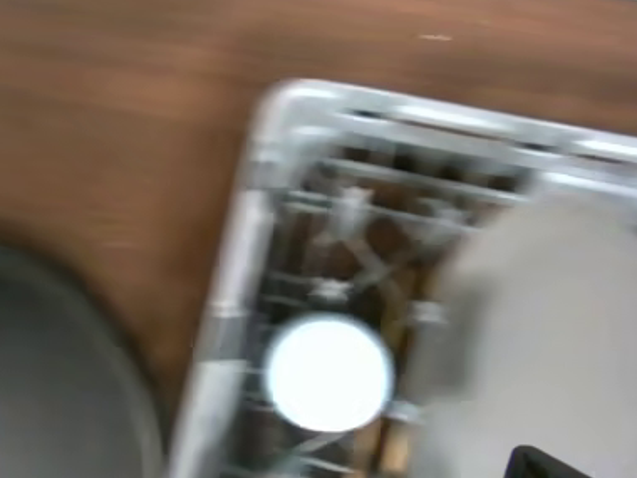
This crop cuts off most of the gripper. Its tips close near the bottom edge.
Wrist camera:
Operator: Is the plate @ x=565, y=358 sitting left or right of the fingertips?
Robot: I'd say right.
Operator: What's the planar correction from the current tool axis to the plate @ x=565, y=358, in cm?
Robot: It's 14.4 cm to the right and 6.4 cm down in the gripper's frame.
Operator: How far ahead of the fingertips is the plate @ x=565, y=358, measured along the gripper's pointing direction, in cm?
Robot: I'd say 13.3 cm.
